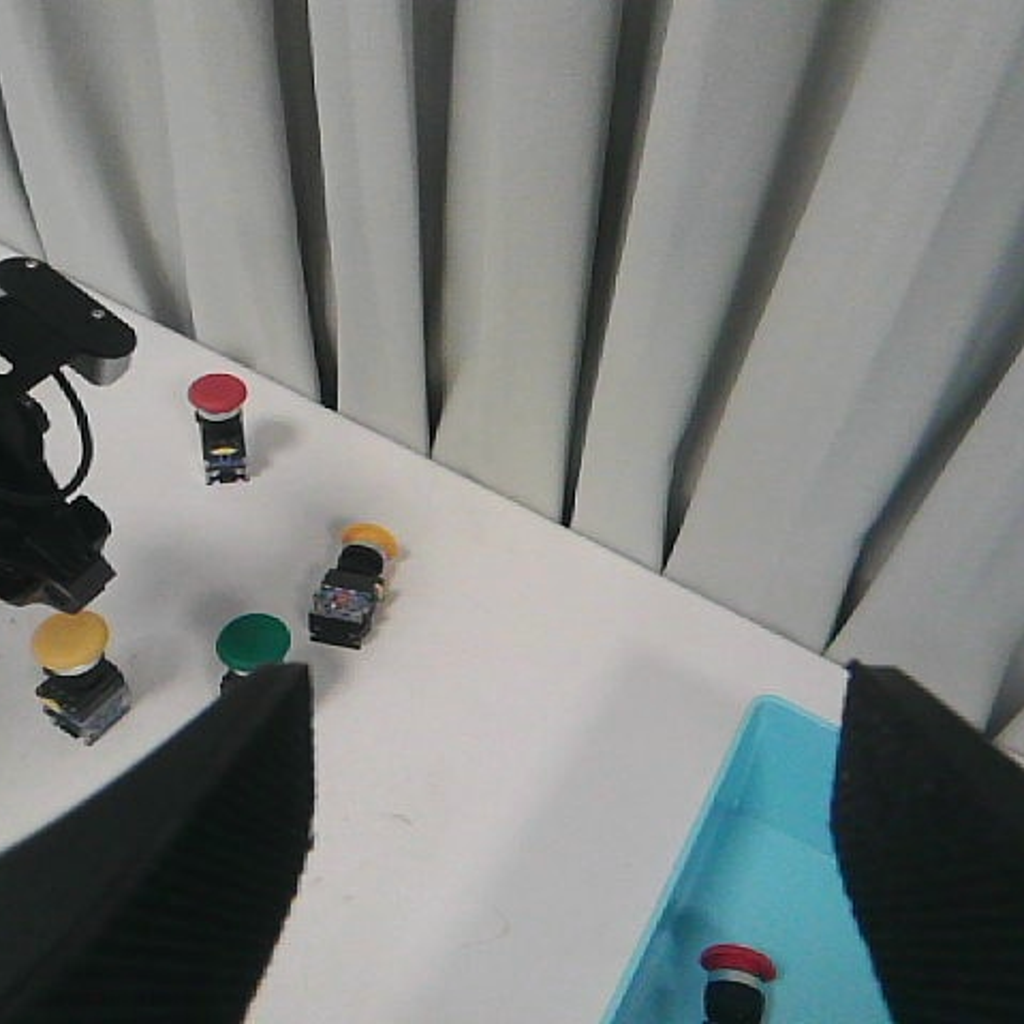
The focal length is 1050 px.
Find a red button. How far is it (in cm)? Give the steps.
Pixel: (219, 394)
Edges: (189, 394), (246, 394)
Span in the image = 246 - 189 = 57 px
Actual span ~ 3.8 cm
Distance from the camera = focal length * actual span / span in the image = 1050 * 3.8 / 57 = 70.0 cm
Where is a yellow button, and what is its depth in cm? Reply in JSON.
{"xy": [71, 640], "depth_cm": 56.1}
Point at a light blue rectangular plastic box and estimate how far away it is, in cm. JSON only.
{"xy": [755, 879], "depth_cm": 59.8}
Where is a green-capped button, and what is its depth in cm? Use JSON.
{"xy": [255, 640], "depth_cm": 58.5}
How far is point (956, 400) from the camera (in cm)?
57.7
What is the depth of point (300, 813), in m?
0.108
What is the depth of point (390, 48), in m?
0.583
